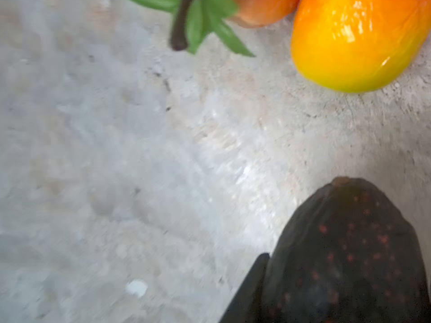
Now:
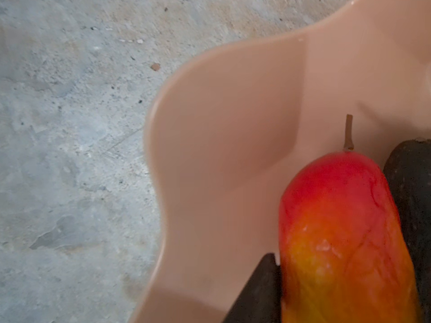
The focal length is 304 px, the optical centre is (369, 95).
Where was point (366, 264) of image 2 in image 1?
moved
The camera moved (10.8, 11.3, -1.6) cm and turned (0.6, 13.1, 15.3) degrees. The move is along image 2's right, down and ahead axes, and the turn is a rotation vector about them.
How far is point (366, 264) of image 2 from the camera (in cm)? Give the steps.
Match in image 1: it moved, so can't triangulate
Depth ≈ 7.7 cm
